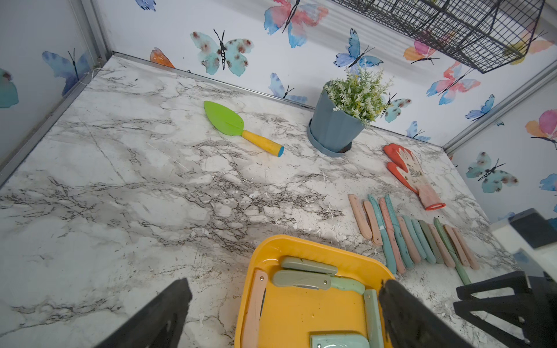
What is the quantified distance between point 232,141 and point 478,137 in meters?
0.85

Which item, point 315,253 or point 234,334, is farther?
point 315,253

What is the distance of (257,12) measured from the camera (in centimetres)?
44.9

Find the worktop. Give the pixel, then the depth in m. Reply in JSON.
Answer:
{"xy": [135, 186], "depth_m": 0.315}

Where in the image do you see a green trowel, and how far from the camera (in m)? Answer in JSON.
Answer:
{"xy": [229, 118], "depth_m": 0.448}

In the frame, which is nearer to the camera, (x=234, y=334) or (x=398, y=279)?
(x=234, y=334)

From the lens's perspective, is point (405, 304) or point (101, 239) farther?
point (101, 239)

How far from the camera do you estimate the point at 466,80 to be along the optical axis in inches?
23.65

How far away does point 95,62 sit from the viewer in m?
0.47

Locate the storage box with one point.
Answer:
(301, 243)

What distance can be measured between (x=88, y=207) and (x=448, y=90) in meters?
0.93

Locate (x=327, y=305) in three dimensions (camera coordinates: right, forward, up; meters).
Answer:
(0.073, 0.312, -0.191)

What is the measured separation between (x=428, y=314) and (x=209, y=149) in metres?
0.40

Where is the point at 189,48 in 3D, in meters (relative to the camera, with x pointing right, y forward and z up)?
(-0.231, 0.492, 0.305)

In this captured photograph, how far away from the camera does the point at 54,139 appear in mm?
313

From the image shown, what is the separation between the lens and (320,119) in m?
0.46

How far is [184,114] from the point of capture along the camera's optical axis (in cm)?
42.9

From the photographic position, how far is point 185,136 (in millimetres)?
397

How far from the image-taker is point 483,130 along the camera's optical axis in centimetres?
68.1

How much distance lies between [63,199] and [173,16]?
0.41 metres
